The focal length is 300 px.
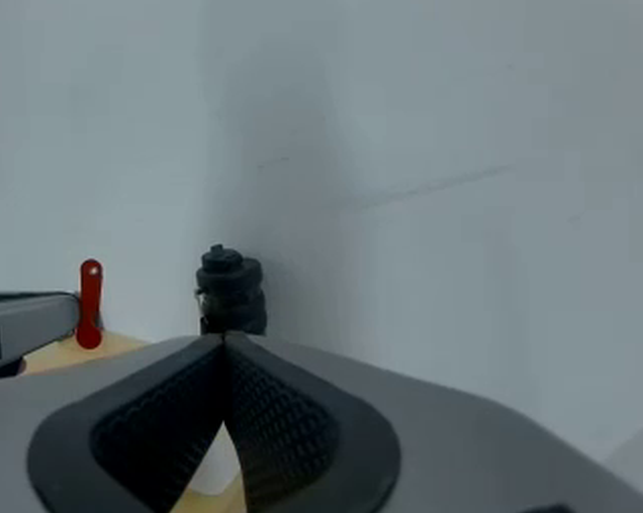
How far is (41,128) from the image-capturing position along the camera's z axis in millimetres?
474

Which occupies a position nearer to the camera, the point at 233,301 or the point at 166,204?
the point at 233,301

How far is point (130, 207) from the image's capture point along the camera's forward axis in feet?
1.51

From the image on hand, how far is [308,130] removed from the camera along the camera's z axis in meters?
0.35

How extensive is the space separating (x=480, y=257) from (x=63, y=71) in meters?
0.82

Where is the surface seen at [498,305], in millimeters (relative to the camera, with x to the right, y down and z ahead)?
(206, 63, 364)

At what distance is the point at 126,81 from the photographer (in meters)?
0.39

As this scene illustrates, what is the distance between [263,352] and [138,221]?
0.48m

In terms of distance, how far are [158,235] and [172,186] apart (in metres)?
0.09

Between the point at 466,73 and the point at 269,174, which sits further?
the point at 269,174

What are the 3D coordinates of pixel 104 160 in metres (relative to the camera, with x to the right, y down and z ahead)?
(-0.397, -0.166, 0.447)

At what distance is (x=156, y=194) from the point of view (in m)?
0.44

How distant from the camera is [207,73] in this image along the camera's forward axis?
0.36 metres

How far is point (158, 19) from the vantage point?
0.34 meters

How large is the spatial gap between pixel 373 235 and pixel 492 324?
0.18 m

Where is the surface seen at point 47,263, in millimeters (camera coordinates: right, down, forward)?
(-685, 57, 590)

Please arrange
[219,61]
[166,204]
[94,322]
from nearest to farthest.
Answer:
[94,322], [219,61], [166,204]

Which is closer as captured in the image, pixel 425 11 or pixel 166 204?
pixel 425 11

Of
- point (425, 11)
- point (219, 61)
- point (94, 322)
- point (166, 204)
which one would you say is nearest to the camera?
point (94, 322)

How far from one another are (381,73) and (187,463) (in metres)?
0.37

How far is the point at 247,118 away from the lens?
36.5 centimetres

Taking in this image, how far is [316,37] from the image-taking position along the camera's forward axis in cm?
31.5

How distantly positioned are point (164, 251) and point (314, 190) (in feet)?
0.91
